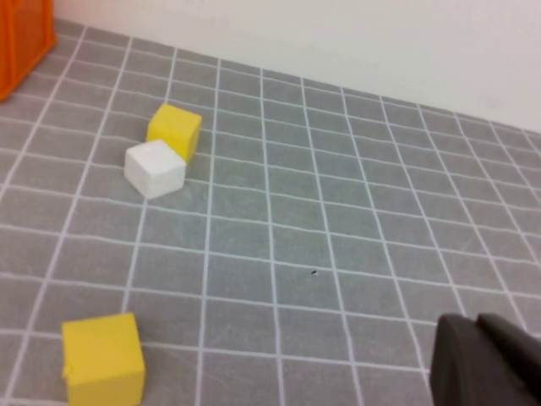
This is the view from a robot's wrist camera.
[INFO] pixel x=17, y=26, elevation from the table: 53 millimeters
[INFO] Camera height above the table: 271 millimeters
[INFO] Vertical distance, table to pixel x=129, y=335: 34 millimeters
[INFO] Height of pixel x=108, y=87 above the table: 0 millimeters
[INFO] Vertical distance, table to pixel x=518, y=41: 102 millimeters
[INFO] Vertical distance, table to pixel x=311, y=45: 39 millimeters
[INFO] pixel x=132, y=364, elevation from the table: 33 millimeters
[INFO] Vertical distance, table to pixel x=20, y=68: 17 millimeters
